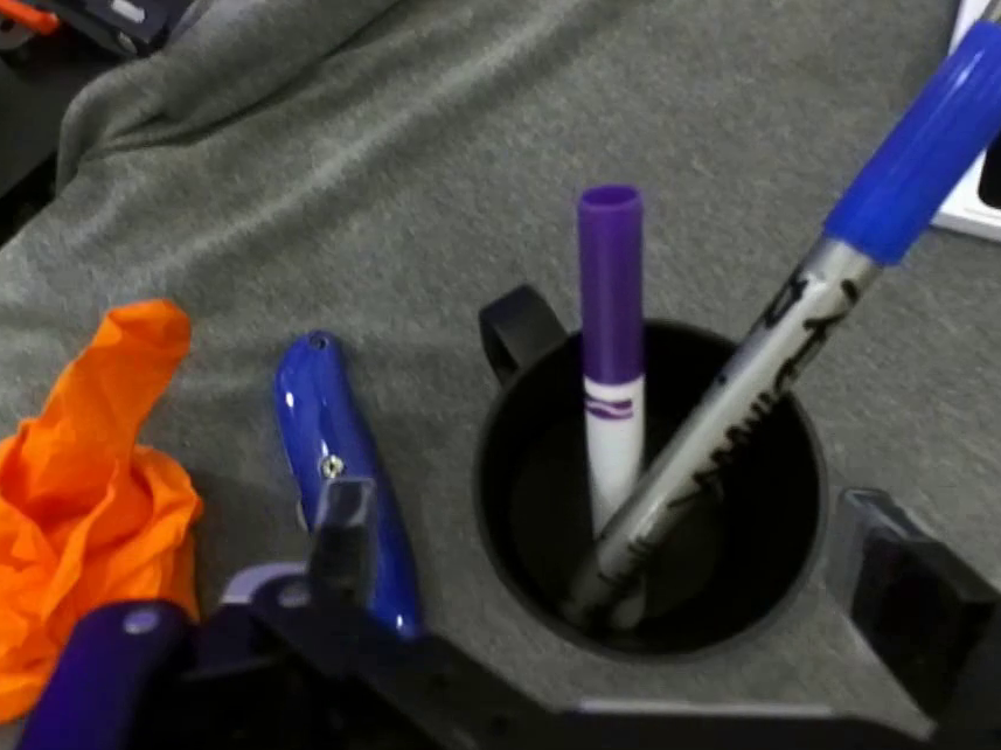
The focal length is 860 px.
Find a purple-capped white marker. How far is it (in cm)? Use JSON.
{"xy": [613, 293], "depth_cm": 19.3}
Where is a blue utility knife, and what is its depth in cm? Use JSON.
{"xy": [335, 432], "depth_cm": 33.1}
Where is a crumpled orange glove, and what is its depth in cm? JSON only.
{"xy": [67, 536], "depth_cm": 29.2}
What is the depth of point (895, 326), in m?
0.334
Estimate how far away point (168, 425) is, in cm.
35.1
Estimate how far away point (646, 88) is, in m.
0.364
